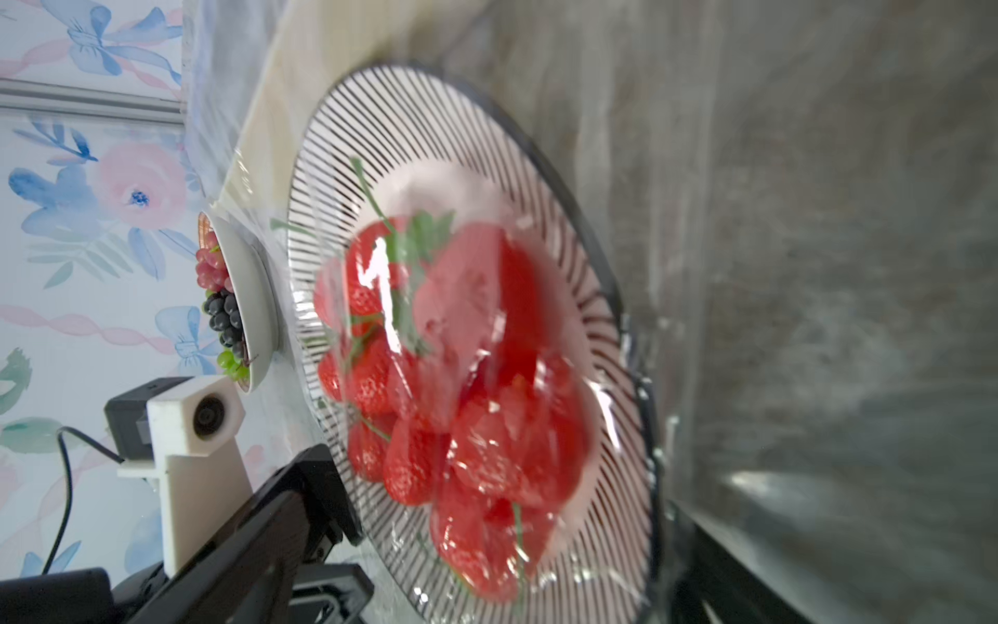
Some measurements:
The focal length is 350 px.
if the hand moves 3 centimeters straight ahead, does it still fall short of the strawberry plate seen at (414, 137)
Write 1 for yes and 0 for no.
1
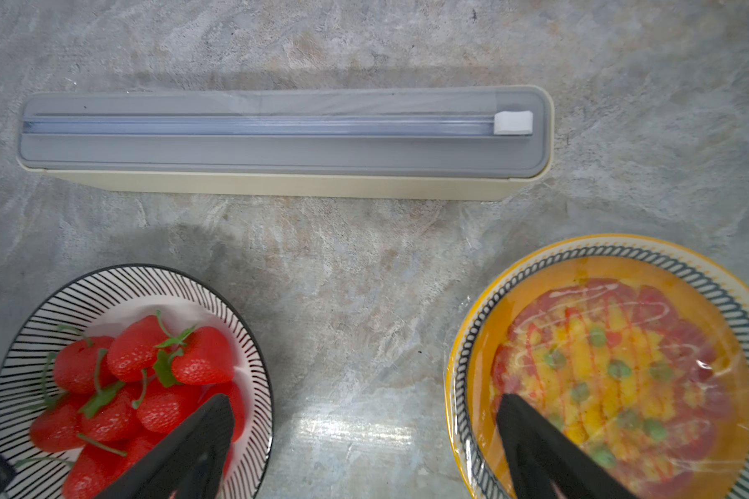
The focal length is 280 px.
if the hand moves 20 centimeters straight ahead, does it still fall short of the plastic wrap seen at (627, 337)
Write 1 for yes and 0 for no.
0
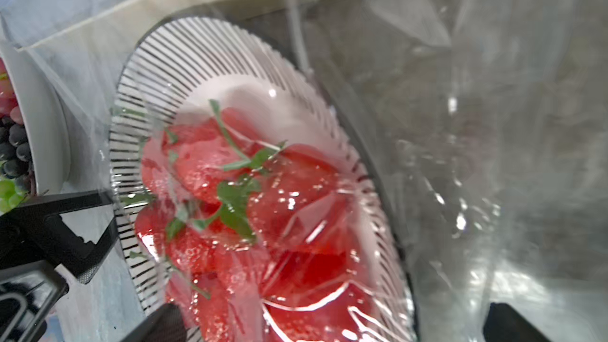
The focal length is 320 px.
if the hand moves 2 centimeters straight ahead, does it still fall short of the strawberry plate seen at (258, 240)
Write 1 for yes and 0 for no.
1
